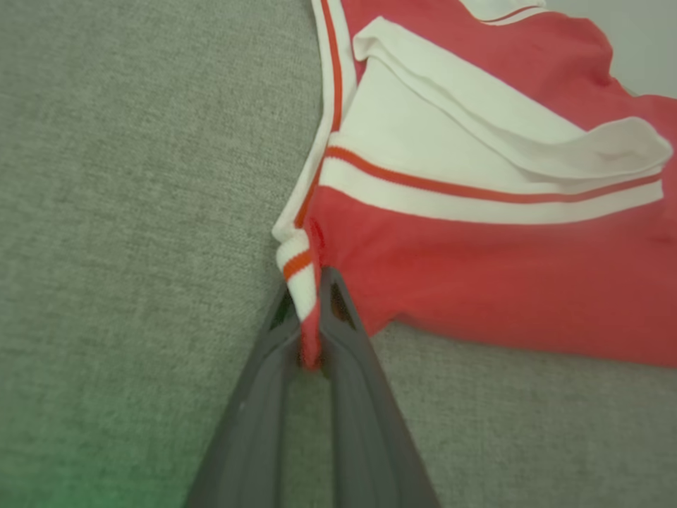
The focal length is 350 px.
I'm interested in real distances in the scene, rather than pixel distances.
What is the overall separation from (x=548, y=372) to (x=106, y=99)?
173mm

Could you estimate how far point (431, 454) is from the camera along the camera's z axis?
9.8 centimetres

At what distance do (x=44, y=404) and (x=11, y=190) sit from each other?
55 mm

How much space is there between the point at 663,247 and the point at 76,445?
24.2 centimetres

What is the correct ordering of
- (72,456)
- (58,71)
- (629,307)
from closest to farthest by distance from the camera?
(72,456) → (58,71) → (629,307)

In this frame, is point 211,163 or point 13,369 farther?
point 211,163

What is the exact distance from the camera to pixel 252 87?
0.120m

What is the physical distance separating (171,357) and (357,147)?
9.3 centimetres

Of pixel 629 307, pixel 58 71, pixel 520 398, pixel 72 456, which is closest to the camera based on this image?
pixel 72 456

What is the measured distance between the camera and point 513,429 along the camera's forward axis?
112 millimetres

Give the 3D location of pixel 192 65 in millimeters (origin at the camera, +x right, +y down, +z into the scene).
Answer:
(-50, -64, 114)

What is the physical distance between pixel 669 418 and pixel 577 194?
0.103 m

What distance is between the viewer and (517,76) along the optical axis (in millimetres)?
195

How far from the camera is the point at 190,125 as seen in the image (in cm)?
10.4

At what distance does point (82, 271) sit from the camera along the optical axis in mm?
79

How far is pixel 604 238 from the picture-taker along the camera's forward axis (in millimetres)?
156

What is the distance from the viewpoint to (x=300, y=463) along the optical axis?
0.084 m

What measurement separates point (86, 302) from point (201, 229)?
3.4 cm

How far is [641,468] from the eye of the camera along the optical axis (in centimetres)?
13.1

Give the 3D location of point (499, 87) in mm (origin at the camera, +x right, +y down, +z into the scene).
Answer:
(74, -77, 167)

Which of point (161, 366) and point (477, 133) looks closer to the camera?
point (161, 366)

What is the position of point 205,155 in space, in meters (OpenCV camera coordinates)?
(-0.041, -0.030, 0.103)

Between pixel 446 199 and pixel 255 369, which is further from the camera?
pixel 446 199
